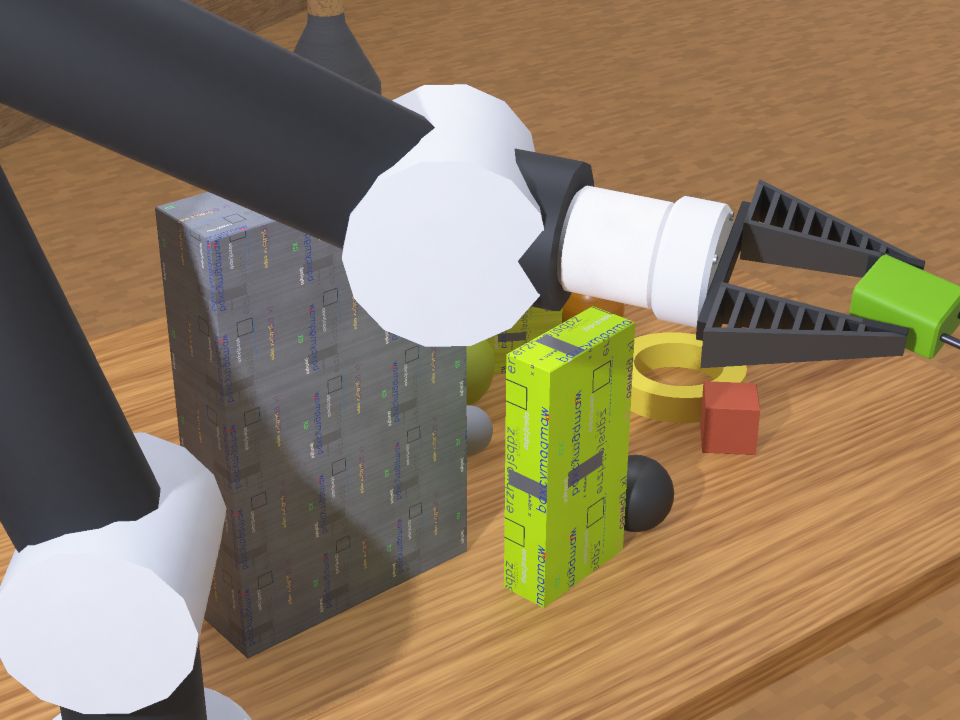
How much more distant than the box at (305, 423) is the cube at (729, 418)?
The cube at (729, 418) is 25.1 cm farther back.
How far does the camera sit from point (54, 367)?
Roughly 76.2 cm from the viewpoint.
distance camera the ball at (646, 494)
It's 113.4 cm away.
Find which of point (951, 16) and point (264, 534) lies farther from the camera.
The farther one is point (951, 16).
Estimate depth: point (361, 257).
79.5 cm.
